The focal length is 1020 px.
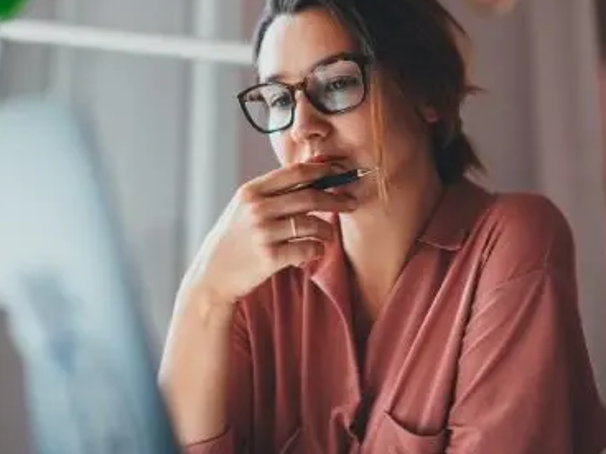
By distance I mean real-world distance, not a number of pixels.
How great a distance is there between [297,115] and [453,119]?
0.53 ft

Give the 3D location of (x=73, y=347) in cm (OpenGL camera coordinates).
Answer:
(-9, -4, -39)

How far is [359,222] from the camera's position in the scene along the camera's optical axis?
2.37ft

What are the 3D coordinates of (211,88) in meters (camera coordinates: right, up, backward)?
(-0.07, 0.11, -0.81)

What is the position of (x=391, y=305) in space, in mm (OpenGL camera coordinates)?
(61, -53, -699)

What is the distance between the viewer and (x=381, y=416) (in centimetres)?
66

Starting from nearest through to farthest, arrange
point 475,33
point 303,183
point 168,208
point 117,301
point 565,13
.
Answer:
1. point 117,301
2. point 303,183
3. point 168,208
4. point 475,33
5. point 565,13

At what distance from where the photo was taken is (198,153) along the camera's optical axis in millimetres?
788

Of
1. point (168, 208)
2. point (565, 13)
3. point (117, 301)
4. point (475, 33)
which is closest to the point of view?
point (117, 301)

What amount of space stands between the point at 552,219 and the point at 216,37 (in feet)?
1.03

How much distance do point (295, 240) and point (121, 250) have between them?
24 centimetres

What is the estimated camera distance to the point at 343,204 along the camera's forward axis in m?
0.64

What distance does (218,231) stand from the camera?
0.63 meters

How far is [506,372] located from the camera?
64 cm

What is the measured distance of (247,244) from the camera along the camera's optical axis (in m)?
0.62

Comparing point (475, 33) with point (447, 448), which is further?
point (475, 33)

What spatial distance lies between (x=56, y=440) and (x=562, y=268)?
0.42 metres

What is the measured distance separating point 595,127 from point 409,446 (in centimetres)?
93

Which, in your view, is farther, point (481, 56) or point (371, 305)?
point (481, 56)

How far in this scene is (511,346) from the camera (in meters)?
0.65

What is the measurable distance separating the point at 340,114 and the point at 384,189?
8 centimetres

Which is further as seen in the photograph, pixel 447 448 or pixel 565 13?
pixel 565 13

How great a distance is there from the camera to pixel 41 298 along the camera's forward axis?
0.39m
